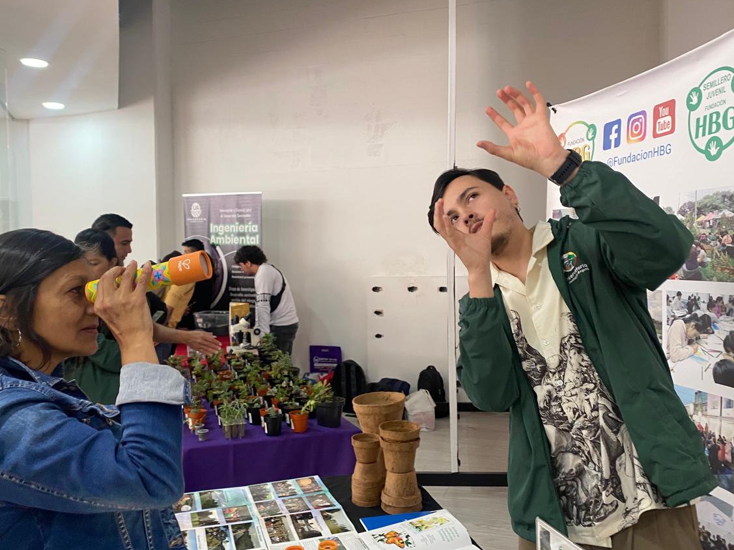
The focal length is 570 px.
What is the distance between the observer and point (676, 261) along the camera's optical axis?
1202mm

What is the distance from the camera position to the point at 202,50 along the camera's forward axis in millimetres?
6334

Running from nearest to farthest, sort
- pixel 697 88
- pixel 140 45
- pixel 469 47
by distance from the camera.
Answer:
pixel 697 88 → pixel 469 47 → pixel 140 45

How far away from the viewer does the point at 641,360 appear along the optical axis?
1229 mm

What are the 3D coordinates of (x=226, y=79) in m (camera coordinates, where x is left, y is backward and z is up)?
(1.54, -6.25, 2.16)

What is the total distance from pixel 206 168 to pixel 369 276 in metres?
2.28

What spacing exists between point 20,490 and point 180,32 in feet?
21.7

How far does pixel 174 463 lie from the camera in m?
0.86

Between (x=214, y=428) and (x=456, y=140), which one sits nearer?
(x=214, y=428)

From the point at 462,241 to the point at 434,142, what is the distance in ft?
14.3

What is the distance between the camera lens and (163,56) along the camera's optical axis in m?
6.34

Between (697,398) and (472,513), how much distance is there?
1485mm

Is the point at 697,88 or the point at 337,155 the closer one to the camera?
the point at 697,88

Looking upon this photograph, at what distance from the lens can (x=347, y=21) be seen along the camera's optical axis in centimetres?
573

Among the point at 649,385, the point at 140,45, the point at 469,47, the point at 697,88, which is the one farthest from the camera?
the point at 140,45

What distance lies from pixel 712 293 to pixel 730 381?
344 mm

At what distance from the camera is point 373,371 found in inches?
223

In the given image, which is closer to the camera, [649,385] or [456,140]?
[649,385]

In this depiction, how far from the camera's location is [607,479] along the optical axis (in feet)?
4.11

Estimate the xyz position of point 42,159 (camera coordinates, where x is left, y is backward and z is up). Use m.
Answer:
(3.89, -6.81, 1.39)

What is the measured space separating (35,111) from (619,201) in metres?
7.12

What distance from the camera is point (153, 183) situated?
20.6ft

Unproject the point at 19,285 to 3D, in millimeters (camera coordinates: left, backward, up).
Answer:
(537, -880, -16)
